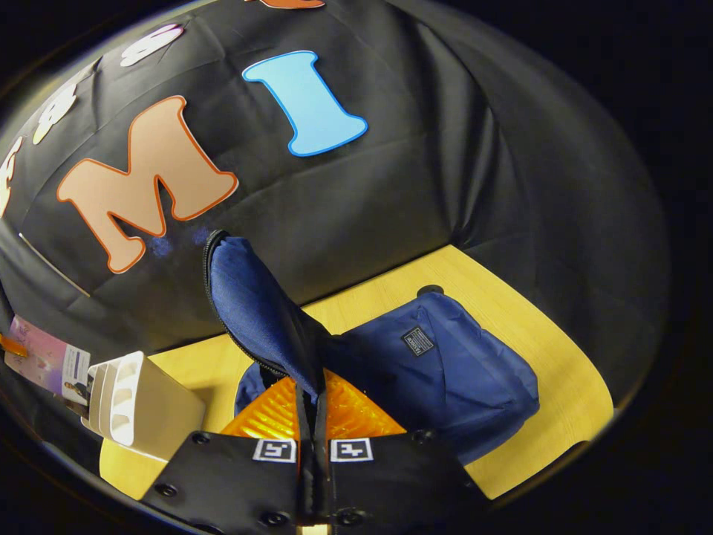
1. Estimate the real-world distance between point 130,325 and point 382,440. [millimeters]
751
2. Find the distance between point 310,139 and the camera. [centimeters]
37.1
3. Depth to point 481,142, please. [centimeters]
46.6
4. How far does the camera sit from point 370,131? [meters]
0.394
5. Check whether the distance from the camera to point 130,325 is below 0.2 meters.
no
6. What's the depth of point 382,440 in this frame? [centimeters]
6.3
